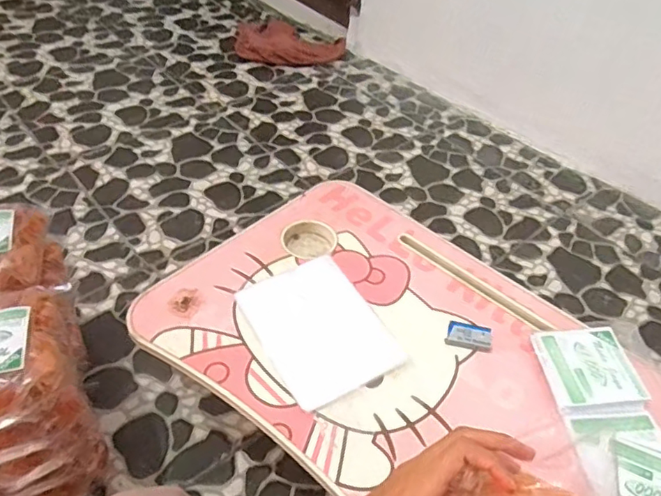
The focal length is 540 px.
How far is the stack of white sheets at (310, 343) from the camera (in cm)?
64.8
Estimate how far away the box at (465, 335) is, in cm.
64.0
